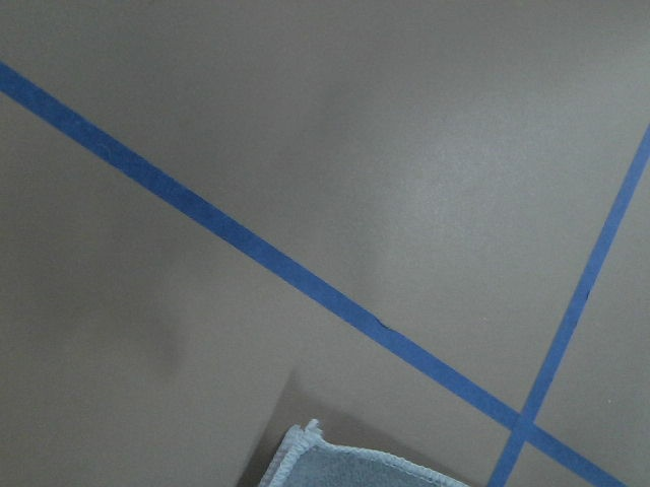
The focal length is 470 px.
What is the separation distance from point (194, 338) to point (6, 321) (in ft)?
0.236

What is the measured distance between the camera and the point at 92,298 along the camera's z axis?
0.636 feet

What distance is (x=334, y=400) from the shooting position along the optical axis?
8.69 inches

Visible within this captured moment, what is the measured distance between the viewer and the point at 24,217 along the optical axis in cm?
18.9

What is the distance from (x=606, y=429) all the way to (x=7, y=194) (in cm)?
32.2

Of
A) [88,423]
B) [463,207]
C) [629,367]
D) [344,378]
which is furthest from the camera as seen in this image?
[629,367]

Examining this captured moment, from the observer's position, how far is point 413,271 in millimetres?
237

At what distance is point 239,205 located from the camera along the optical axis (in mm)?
214

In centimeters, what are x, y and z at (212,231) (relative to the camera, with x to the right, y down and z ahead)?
(-5.0, -0.6, 21.0)

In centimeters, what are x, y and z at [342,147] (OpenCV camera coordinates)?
(0.9, -4.8, 23.1)

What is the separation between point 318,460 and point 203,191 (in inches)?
5.21

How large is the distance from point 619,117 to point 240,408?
27.4 centimetres

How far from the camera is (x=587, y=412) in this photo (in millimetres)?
263

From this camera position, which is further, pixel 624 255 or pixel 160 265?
pixel 624 255

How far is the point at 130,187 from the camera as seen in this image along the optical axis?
0.660 ft

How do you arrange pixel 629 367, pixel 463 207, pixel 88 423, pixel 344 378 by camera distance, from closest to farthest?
pixel 88 423 < pixel 344 378 < pixel 463 207 < pixel 629 367

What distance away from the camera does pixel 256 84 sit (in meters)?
0.220

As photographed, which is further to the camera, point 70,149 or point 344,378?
point 344,378

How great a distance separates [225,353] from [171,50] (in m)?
0.137

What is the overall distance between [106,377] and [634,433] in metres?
0.285

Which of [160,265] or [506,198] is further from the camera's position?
[506,198]

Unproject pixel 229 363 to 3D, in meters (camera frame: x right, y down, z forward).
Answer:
(-0.042, 0.052, 0.208)

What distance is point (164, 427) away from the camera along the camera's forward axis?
198 mm
